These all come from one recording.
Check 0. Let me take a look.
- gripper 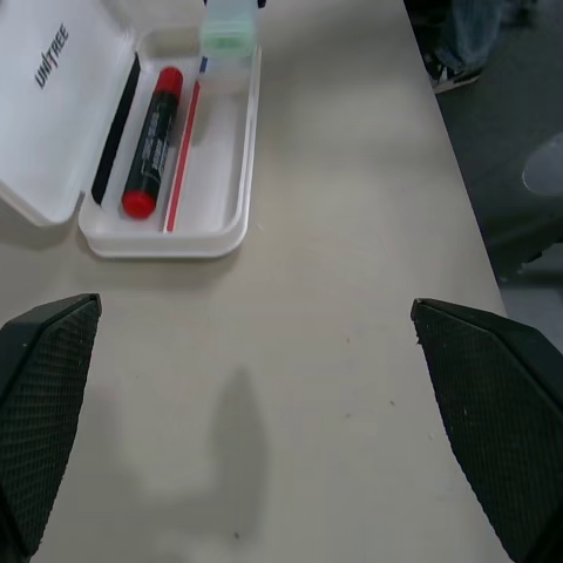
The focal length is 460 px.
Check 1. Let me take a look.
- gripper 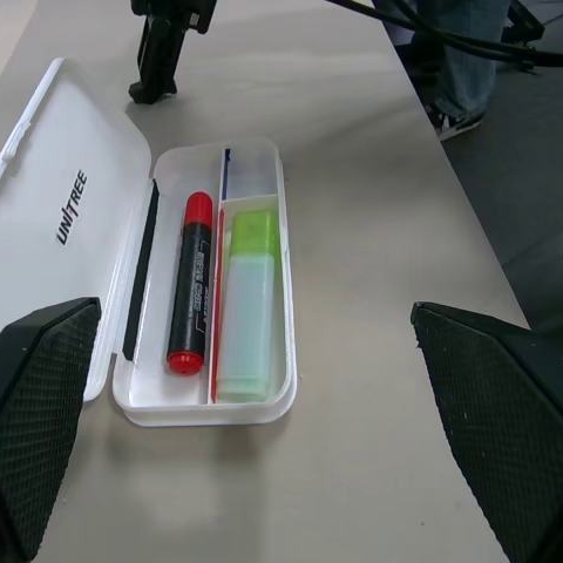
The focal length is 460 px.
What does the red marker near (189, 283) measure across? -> In reality, the red marker near (189, 283) is 16 mm wide.
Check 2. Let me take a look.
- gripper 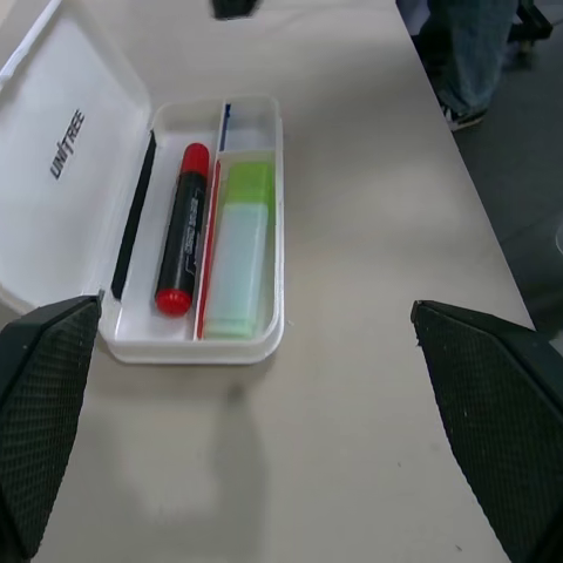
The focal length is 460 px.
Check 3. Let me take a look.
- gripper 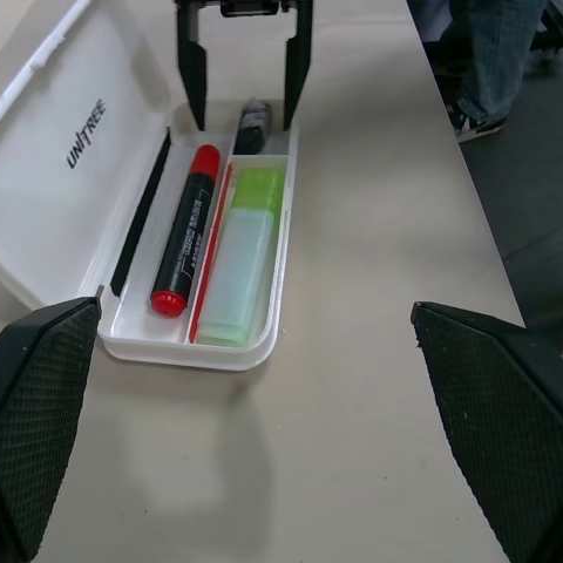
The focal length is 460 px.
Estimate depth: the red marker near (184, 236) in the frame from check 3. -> From the look of it, the red marker near (184, 236) in the frame from check 3 is 238 mm from the camera.
